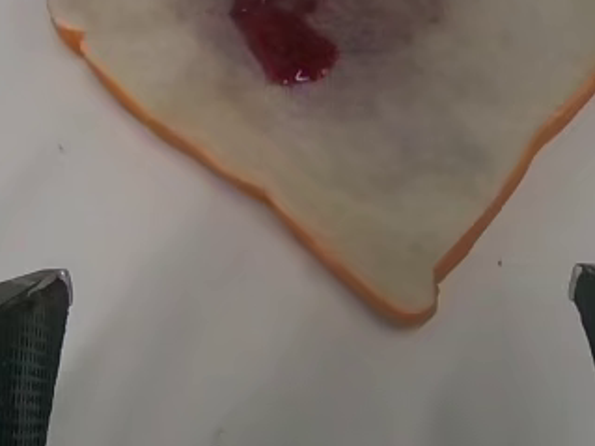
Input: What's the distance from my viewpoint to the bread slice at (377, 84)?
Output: Approximately 6.6in
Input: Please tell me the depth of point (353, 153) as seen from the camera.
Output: Approximately 6.3in
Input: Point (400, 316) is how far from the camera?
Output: Approximately 5.7in
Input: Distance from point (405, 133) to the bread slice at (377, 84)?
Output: Approximately 0.6in
